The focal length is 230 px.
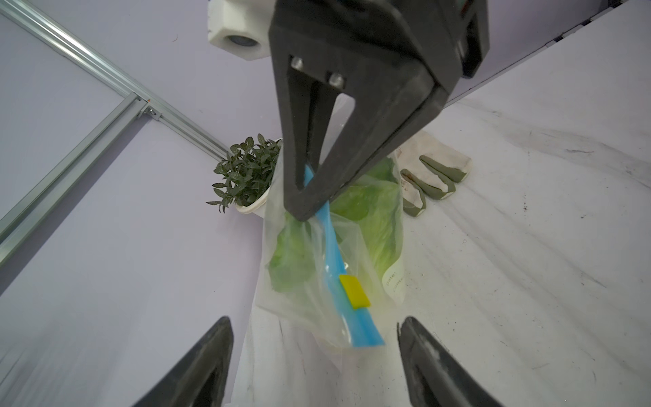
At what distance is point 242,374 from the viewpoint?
0.43m

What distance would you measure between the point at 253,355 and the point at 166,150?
44.9 cm

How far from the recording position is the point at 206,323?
1.505ft

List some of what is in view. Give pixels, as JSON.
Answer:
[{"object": "yellow slider", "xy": [353, 292]}, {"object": "clear plastic zip-top bag", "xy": [309, 303]}, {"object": "blue zip strip", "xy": [335, 260]}]

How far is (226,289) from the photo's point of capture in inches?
20.08

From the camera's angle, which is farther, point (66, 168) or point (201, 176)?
point (201, 176)

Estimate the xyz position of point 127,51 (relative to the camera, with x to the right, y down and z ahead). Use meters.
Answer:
(-0.375, -0.271, 0.441)

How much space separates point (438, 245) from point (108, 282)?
51.1 cm

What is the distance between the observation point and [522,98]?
32.2 centimetres

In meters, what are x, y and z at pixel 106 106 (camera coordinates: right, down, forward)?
(-0.424, -0.174, 0.450)

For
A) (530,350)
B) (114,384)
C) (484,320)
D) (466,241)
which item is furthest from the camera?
(114,384)

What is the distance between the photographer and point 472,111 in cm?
36.9

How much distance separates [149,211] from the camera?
0.45 meters

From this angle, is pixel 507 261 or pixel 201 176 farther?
pixel 201 176

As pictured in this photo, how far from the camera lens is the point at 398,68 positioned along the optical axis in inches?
2.71

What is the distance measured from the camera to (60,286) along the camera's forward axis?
0.33m

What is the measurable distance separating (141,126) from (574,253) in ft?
2.33

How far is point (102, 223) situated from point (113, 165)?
0.351 feet
